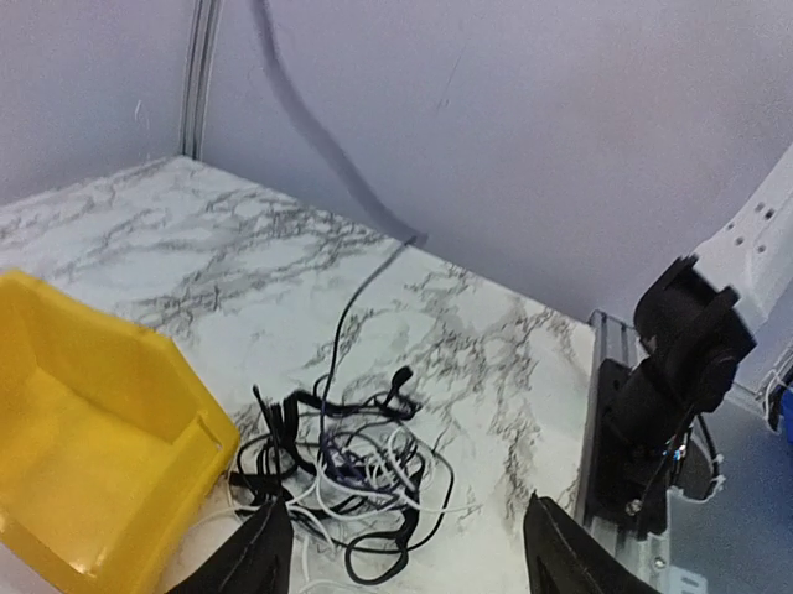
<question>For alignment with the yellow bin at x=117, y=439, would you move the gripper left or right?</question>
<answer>Left for the yellow bin at x=117, y=439.</answer>
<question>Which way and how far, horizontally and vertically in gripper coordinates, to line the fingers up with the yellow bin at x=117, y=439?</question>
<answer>The gripper should go 6.7 in to the left and 2.7 in down.</answer>
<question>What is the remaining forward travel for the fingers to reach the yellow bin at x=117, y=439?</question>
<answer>About 3.3 in along the axis.</answer>
